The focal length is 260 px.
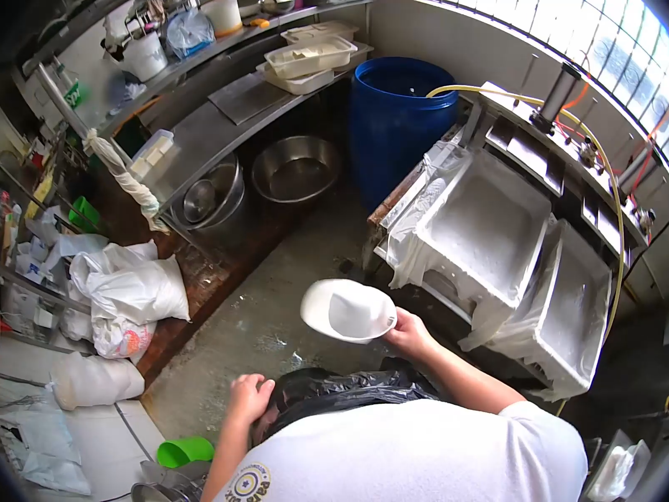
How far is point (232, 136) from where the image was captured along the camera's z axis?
1.02 m

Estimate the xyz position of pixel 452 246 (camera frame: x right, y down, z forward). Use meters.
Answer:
(0.356, -0.014, 0.724)

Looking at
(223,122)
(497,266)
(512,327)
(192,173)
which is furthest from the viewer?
(223,122)

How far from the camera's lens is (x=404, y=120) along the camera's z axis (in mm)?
1033

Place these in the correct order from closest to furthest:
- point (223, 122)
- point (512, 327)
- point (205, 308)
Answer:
point (512, 327)
point (223, 122)
point (205, 308)

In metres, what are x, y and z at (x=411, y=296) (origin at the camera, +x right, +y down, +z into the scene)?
(0.465, 0.273, 1.494)

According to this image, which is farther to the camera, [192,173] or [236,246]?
[236,246]

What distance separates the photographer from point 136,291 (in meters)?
1.11

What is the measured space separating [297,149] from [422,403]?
66.01 inches

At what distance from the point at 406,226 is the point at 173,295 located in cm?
139.6

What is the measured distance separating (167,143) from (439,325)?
190.3 centimetres

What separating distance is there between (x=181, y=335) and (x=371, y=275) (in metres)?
1.30

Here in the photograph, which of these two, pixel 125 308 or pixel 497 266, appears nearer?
pixel 497 266

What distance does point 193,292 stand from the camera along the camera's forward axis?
4.858 ft

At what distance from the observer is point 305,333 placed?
1.47m

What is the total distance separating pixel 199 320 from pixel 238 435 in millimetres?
1324

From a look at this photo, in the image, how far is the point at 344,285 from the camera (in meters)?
0.57

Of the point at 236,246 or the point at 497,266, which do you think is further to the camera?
the point at 236,246

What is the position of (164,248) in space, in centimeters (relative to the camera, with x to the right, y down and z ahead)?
(-126.7, -2.2, 161.9)

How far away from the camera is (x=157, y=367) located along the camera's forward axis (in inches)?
53.28

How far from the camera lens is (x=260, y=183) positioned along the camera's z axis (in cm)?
160.3

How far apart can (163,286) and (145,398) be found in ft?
3.12

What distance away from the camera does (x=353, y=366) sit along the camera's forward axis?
1.32m
